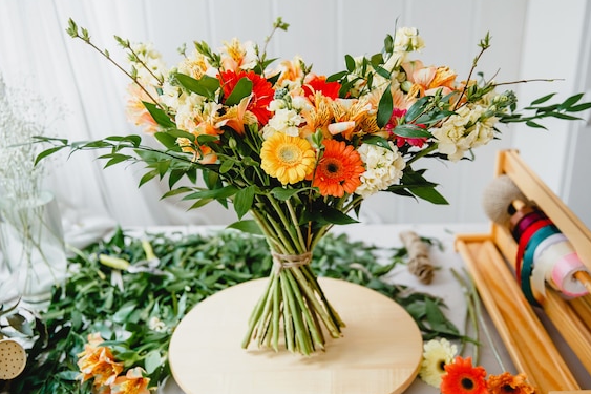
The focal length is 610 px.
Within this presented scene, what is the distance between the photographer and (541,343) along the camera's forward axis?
101 centimetres

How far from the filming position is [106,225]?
4.79 ft

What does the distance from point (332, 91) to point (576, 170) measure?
2.14 ft

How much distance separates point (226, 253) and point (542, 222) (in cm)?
65

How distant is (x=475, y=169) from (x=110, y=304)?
1.07 meters

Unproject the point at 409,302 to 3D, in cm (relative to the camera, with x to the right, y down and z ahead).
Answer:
(22, 20, 116)

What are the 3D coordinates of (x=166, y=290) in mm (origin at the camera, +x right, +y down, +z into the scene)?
(-259, 188, 1216)

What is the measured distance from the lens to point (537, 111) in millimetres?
875

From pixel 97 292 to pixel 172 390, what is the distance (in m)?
0.35

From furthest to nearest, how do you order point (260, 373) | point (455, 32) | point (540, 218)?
point (455, 32)
point (540, 218)
point (260, 373)

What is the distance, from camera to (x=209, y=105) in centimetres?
75

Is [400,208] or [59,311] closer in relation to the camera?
[59,311]

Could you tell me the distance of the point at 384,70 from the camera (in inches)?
30.6

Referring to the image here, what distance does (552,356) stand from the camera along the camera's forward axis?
0.97 m

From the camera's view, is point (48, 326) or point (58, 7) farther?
point (58, 7)

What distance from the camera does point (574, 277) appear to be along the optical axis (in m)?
0.99

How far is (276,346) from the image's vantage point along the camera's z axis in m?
0.97

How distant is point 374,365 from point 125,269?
0.60m

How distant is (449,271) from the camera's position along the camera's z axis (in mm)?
1280

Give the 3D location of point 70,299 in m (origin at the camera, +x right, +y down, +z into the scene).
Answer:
(-0.44, 0.20, 1.18)

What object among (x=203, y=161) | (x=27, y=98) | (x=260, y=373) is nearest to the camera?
(x=203, y=161)

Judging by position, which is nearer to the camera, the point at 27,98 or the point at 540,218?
the point at 540,218

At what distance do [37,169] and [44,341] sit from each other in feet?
1.09
